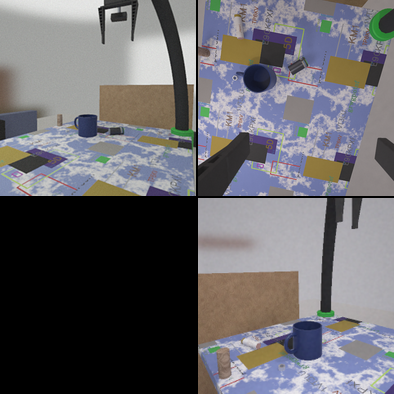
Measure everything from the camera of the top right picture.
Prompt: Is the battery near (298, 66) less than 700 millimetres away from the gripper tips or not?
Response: yes

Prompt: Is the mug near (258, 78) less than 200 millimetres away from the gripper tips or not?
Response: no

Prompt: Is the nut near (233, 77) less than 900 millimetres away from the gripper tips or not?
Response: yes

